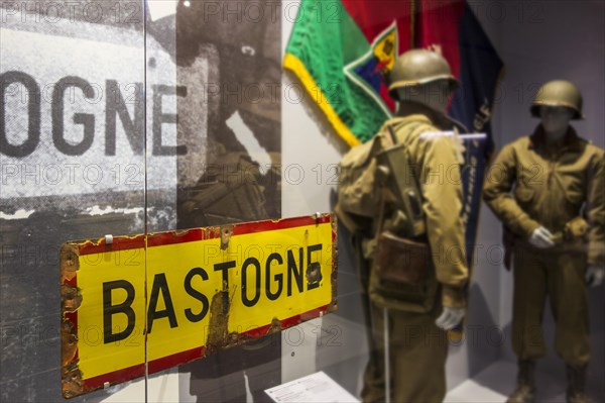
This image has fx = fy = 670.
The military helmet at <419, 71> nearer to the lens than point <474, 34>?
yep

Distance to point <596, 172> exceeds distance to point <152, 85> by how much (m)?
0.67 m more distance.

Need depth of point <8, 137> from the camera. [m]
Roughly 1.75 m.

